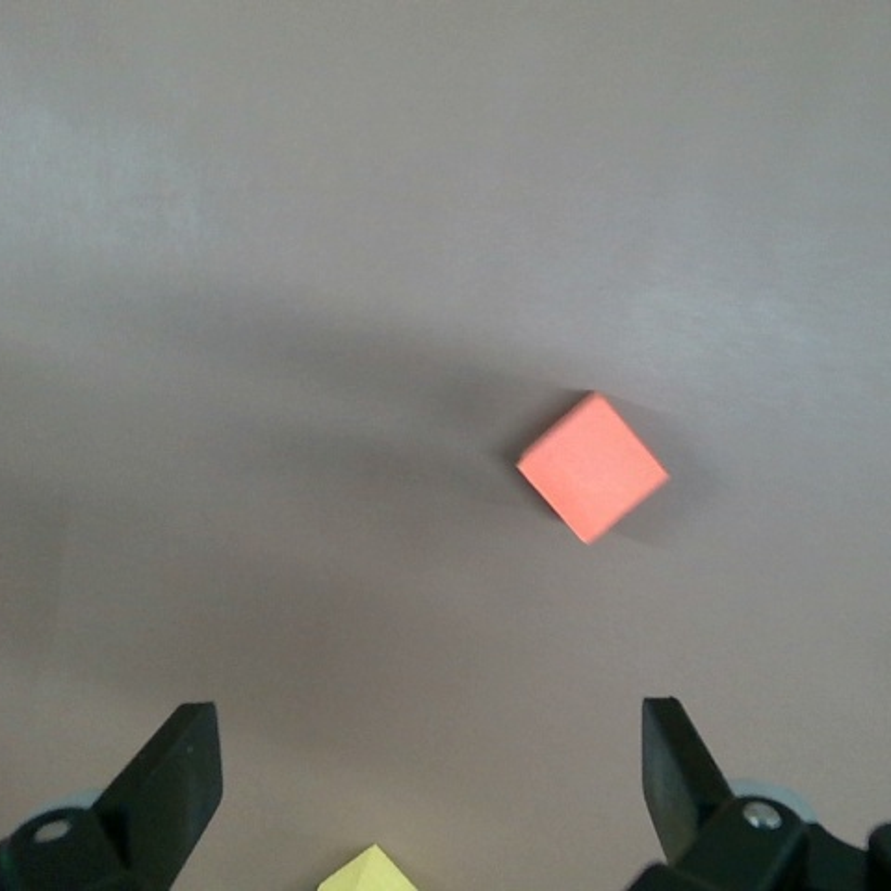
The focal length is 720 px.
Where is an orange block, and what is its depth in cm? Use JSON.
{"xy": [593, 468], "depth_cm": 40.8}
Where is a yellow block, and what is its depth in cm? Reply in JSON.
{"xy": [374, 862], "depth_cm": 51.5}
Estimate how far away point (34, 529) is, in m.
0.53
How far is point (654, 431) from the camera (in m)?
0.46
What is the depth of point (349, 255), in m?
0.47
